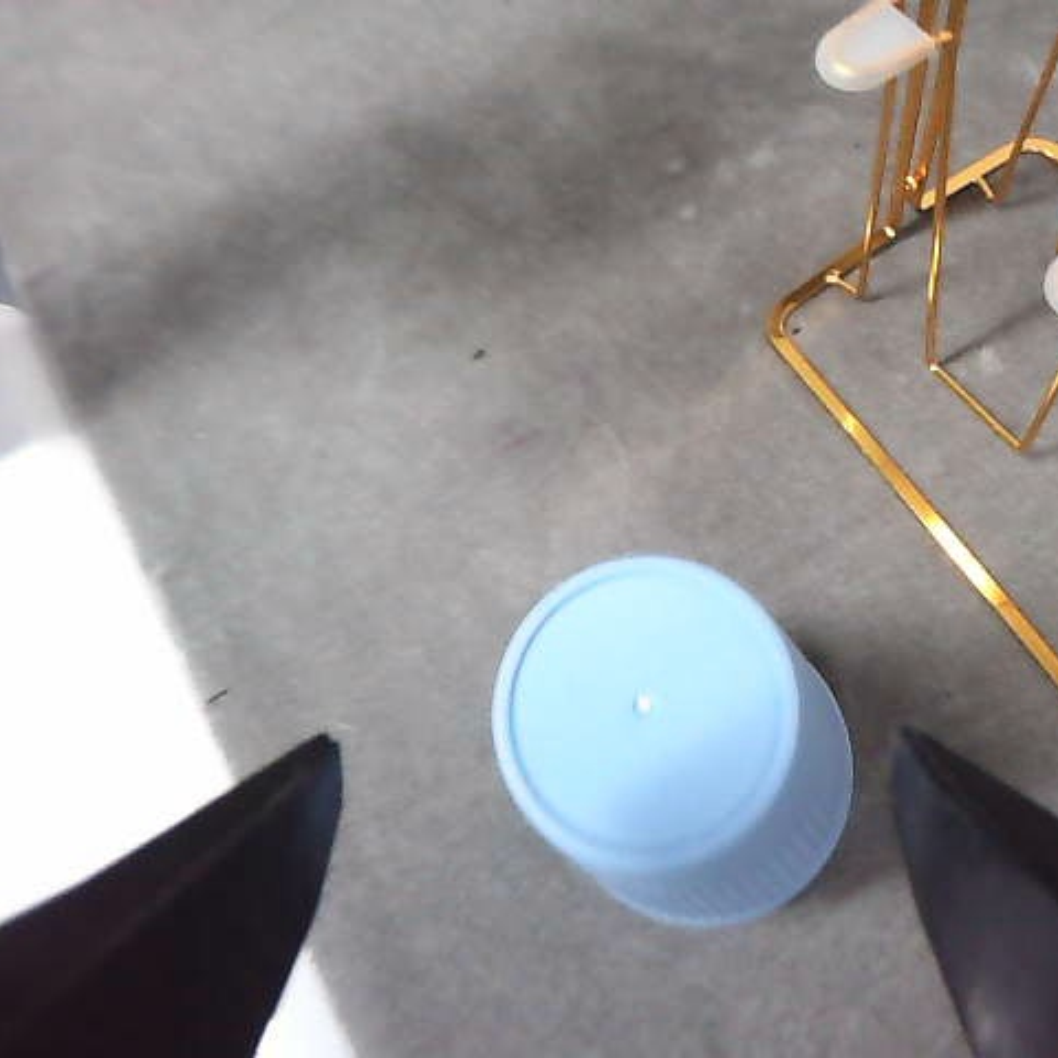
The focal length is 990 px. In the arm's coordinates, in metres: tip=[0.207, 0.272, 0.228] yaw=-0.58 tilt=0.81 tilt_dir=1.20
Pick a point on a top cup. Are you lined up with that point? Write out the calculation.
Top cup: pixel (671, 728)
Going straight down, the gripper lands at: (686, 823)
Gap right in the picture ≈ -0.002 m
Gap up in the picture ≈ 0.016 m
Picture right, in the arm's axes = (cos(yaw), sin(yaw)) = (cos(-0.58), sin(-0.58)) = (0.836, -0.548)
Picture up, in the arm's axes = (-sin(yaw), cos(yaw)) = (0.548, 0.836)
Move = gap right × picture right + gap up × picture up = -0.002 × (0.836, -0.548) + 0.016 × (0.548, 0.836) = (0.007, 0.014) m
Goal = tip + move = (0.207, 0.272) + (0.007, 0.014) = (0.214, 0.286) m
Length of the move = √(0.007² + 0.014²) = 0.016 m
Lined up (within 0.02 m)? 0.016 < 0.02, so yes
